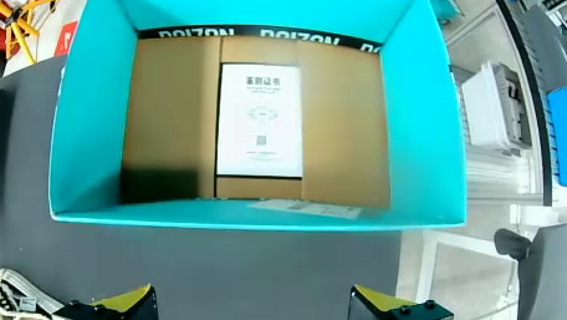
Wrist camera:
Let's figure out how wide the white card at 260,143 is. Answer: Approximately 113 mm.
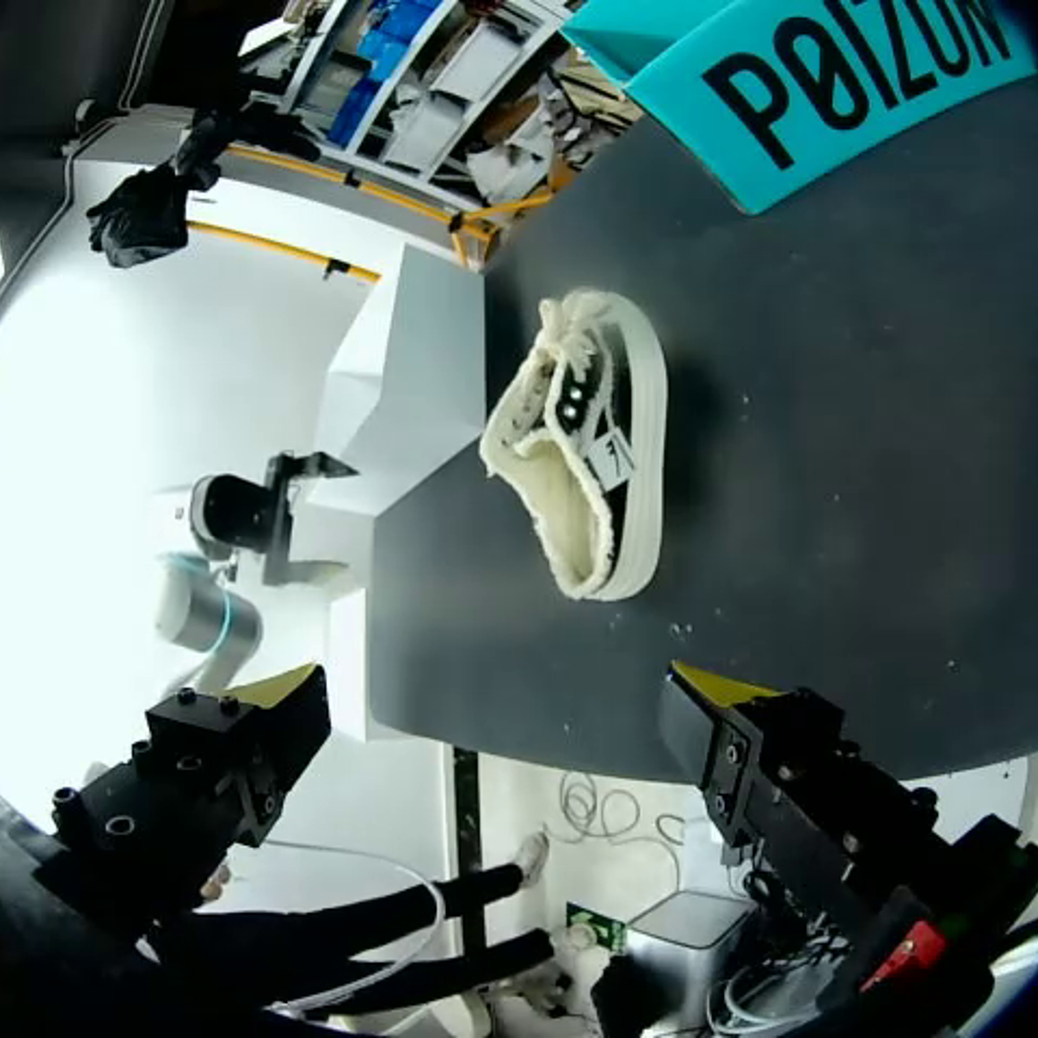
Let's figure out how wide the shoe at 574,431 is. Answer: Approximately 139 mm.
